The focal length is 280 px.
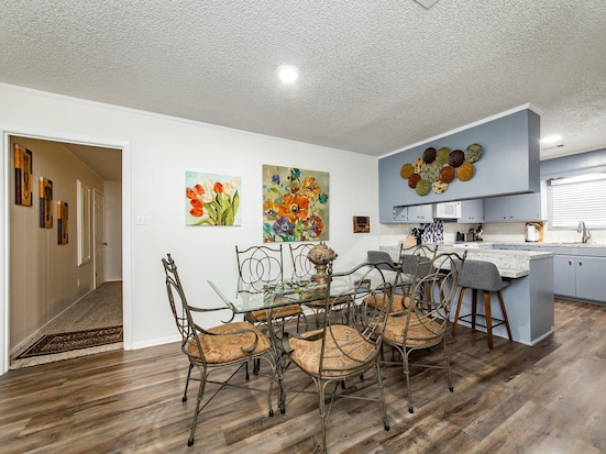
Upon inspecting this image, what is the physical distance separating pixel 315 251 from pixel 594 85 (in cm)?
265

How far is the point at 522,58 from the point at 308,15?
4.95ft

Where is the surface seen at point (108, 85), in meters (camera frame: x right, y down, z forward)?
(-1.55, -1.13, 2.34)

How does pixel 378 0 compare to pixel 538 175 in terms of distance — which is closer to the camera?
pixel 378 0

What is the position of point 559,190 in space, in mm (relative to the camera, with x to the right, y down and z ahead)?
(4276, -605, 4422)

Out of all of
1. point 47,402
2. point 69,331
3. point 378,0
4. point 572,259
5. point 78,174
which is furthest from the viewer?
point 78,174

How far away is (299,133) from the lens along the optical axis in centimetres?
338

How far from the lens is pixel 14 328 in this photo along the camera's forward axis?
2.78 m

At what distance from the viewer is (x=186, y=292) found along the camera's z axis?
3.04 metres

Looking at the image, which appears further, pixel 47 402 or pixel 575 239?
pixel 575 239

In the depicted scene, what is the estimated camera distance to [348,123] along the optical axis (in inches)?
120

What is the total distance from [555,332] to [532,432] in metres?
1.98

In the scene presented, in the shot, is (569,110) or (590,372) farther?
(569,110)

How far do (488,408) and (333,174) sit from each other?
9.98ft

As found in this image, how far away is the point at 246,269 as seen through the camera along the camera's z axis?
10.9ft

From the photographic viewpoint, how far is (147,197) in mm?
2868

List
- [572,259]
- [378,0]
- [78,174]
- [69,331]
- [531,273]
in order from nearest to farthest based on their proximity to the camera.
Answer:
1. [378,0]
2. [531,273]
3. [69,331]
4. [572,259]
5. [78,174]

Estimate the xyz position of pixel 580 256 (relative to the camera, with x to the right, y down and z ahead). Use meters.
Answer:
(4.05, 0.43, 3.85)

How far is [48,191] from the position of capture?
11.8 feet

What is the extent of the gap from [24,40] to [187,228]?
1.74 m

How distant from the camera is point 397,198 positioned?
4.01 m

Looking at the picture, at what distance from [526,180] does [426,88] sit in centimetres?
134

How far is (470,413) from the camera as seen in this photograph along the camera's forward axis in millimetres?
1634
